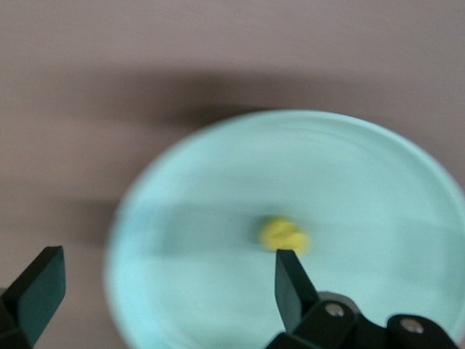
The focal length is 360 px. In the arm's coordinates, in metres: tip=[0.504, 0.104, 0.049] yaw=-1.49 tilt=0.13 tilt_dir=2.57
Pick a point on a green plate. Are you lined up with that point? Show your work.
Green plate: at (385, 216)
Going straight down, the gripper lands at: (184, 213)
Error right in the picture ≈ 0.115 m
Error up in the picture ≈ -0.001 m
Picture right, in the arm's axes = (cos(yaw), sin(yaw)) = (cos(-1.49), sin(-1.49)) = (0.081, -0.997)
Picture up, in the arm's axes = (-sin(yaw), cos(yaw)) = (0.997, 0.081)
Move = error right * picture right + error up * picture up = 0.115 * (0.081, -0.997) + (-0.001) * (0.997, 0.081) = (0.008, -0.115) m
Goal = tip + move = (0.504, 0.104) + (0.008, -0.115) = (0.512, -0.011) m
Distance to move = sqrt(0.008^2 + (-0.115)^2) = 0.115 m
Lined up (within 0.02 m)? 0.115 >= 0.02, so no
